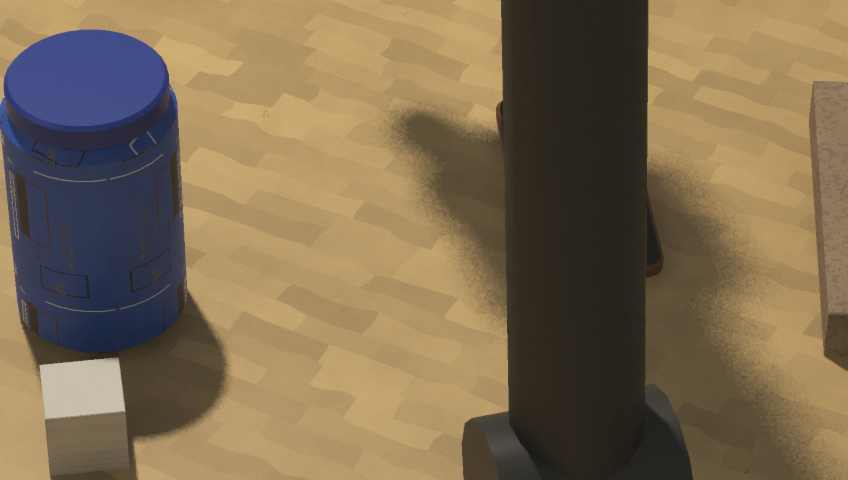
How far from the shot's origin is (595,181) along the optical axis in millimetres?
1322

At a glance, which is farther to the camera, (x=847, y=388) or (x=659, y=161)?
(x=659, y=161)

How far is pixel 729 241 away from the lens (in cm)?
174.2

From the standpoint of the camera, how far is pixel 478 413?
5.388ft

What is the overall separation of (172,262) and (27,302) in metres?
0.077

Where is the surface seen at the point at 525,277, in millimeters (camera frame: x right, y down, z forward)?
(42, 15, 1358)

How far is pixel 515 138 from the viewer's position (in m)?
1.325

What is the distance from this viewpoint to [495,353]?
1675 mm

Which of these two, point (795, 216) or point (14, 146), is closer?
point (14, 146)

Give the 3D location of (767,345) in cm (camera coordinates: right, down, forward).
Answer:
(17.4, 5.4, 168.1)

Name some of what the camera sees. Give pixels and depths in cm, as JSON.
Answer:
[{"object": "block", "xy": [84, 416], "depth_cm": 158.4}]

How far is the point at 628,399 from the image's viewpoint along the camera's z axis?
4.562 ft

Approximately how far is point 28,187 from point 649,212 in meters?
0.341

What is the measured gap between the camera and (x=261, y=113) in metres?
1.820

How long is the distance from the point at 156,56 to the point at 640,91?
1.221ft

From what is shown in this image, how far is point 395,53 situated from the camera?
1861mm

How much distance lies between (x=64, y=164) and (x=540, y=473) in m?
0.317

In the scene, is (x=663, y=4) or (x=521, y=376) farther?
(x=663, y=4)
